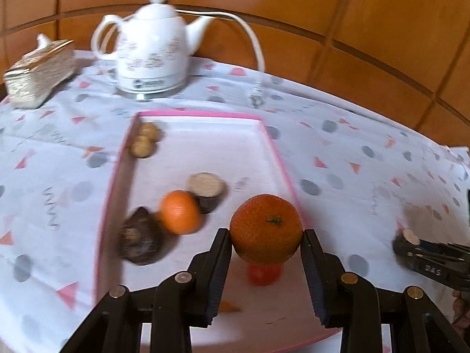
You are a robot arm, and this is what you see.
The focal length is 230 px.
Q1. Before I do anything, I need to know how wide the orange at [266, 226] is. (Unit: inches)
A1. 1.4

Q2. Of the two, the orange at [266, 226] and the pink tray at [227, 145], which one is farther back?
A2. pink tray

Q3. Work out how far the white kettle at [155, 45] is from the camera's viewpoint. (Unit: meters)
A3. 0.298

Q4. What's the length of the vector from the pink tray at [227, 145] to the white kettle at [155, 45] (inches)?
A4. 8.5

